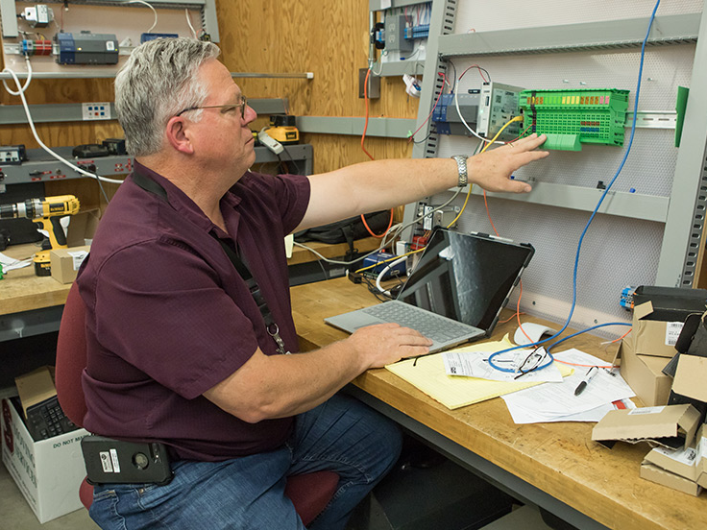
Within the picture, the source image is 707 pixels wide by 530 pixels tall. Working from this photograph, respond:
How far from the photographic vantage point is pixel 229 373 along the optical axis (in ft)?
3.89

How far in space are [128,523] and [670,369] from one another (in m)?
1.11

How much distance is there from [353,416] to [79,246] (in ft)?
4.89

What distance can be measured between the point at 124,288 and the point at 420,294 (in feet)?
2.76

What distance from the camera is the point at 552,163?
5.53 feet

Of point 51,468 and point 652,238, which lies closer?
point 652,238

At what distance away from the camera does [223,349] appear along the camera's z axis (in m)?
1.18

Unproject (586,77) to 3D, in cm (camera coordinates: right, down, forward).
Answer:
(59, -47, 158)

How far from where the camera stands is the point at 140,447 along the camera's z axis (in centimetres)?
130

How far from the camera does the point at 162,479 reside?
1.31 meters

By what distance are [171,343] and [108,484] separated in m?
0.43

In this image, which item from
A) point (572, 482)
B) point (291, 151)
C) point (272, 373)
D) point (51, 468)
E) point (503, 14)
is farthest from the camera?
point (291, 151)

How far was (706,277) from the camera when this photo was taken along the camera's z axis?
1.53 m

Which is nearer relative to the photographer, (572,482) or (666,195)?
(572,482)

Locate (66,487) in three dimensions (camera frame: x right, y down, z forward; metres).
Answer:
(-1.01, 0.78, 2.29)

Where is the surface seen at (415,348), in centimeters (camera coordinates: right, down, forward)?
(14, 19, 145)

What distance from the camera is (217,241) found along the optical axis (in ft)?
4.44

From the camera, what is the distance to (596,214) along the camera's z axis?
160cm

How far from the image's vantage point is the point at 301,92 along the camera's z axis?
10.1 ft

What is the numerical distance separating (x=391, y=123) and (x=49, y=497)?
6.02ft

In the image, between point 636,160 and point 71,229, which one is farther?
point 71,229

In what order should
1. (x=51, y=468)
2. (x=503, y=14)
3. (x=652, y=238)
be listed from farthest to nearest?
(x=51, y=468)
(x=503, y=14)
(x=652, y=238)

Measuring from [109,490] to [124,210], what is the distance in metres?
0.59
